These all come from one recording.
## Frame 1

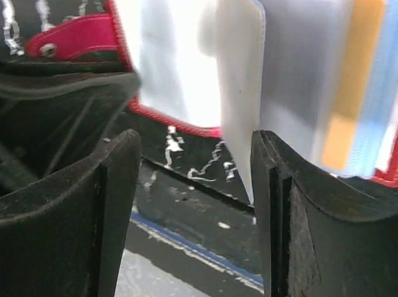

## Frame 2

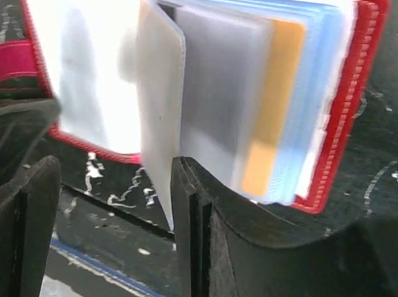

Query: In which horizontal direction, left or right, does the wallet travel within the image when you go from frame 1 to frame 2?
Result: left
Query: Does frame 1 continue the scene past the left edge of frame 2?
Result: yes
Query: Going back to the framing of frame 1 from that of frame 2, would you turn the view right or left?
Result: left
